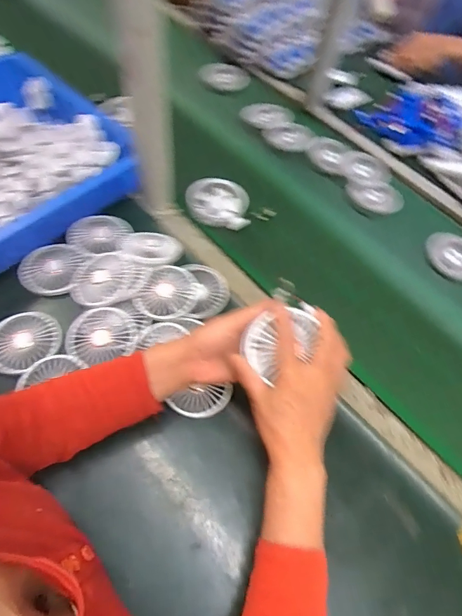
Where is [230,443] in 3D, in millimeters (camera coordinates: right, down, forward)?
(-1, 172, 503)

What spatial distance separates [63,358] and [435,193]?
744mm

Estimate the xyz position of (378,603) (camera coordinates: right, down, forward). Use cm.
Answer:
(16.0, 32.0, 43.0)

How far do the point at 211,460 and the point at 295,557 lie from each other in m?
0.159

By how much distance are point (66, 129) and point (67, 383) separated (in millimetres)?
455

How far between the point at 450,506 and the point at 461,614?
0.106 metres

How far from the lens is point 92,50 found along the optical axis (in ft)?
3.256

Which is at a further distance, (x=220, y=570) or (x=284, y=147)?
(x=284, y=147)

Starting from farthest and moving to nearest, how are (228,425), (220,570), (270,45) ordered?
(270,45), (228,425), (220,570)

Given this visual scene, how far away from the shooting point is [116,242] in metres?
0.612

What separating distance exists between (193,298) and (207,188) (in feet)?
0.756

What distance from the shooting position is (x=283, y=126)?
831 millimetres

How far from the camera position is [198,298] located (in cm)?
58.9

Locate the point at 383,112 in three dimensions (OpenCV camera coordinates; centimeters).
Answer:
(32.9, -42.1, 85.6)

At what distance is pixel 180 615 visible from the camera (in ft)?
1.347

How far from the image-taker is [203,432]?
0.509 m

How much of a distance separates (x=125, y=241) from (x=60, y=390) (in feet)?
0.881

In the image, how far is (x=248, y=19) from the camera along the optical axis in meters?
0.969

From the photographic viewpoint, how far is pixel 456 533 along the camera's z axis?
1.514ft

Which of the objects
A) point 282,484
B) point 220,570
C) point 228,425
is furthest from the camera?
point 228,425

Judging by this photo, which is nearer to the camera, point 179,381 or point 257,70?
point 179,381

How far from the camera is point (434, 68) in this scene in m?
1.042

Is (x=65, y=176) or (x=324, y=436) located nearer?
(x=324, y=436)
